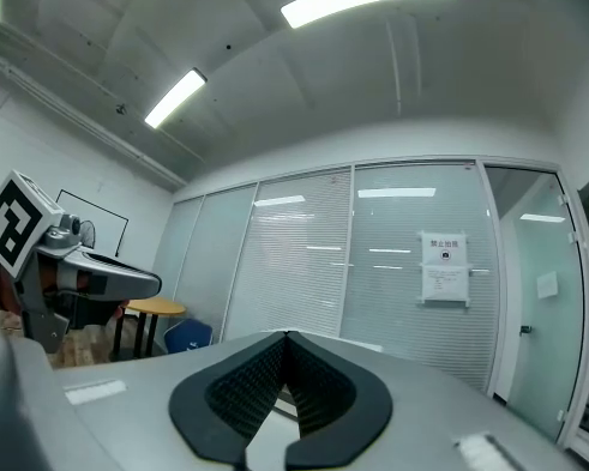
The z-distance from the camera to pixel <210, 140> is 3.00 meters.
The camera is separated from pixel <384, 283> by 1.11 meters.
Between pixel <275, 231> and pixel <438, 300>, the nearer to the camera turns out to be pixel <438, 300>.
The nearer to the camera, of pixel <235, 121> and pixel <275, 301>, is pixel <275, 301>.
Looking through the camera, pixel <418, 134> is about 1.34 meters away.
